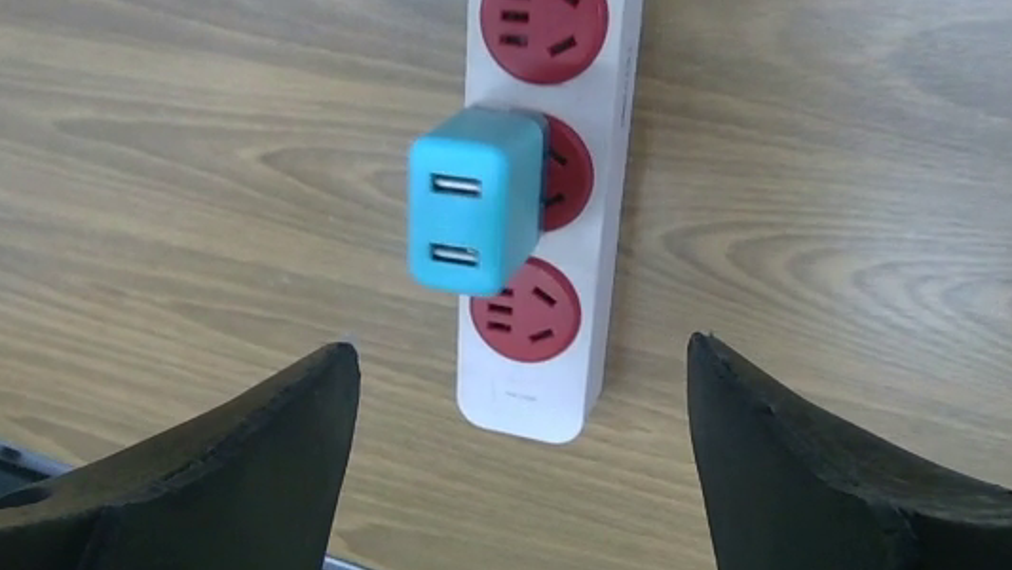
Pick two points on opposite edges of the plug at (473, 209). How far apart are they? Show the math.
Real size ~ 5.2 cm
Edge pixels: (468, 295), (480, 107)
Apparent size = sqrt((480 - 468)**2 + (295 - 107)**2) = 188 px
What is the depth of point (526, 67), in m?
0.213
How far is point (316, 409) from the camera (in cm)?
12.3
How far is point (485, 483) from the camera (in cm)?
30.7
